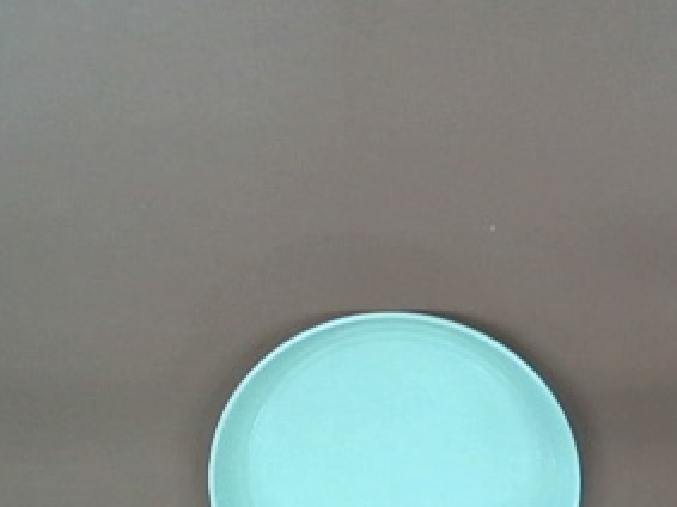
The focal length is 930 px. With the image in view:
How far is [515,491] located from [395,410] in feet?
0.27

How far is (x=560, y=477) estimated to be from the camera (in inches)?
18.89

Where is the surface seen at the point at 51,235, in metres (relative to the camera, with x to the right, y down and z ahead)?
(-0.148, -0.008, 0.511)

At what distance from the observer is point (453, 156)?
1.551ft

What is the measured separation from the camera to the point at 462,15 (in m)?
0.46

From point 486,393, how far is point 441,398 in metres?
0.03

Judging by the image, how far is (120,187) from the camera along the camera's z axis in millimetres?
500

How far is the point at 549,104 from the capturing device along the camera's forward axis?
0.46m

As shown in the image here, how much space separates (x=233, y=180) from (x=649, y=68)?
21.8cm

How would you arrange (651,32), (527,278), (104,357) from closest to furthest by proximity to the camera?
(651,32) → (527,278) → (104,357)

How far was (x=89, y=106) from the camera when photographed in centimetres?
49.4

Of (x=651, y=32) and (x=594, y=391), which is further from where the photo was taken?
(x=594, y=391)

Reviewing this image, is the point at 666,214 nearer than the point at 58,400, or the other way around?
the point at 666,214

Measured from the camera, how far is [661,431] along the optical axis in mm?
486

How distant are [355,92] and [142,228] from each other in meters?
0.13

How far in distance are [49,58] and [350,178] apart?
16.0 centimetres

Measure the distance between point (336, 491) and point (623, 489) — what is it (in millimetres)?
161

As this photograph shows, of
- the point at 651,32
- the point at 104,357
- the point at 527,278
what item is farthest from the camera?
the point at 104,357

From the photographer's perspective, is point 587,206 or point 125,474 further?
point 125,474

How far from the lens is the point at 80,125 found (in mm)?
497

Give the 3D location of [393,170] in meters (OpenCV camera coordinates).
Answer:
(0.030, -0.042, 0.479)

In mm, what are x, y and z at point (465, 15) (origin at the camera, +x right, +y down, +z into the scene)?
(63, -116, 458)

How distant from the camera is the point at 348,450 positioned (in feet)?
1.67
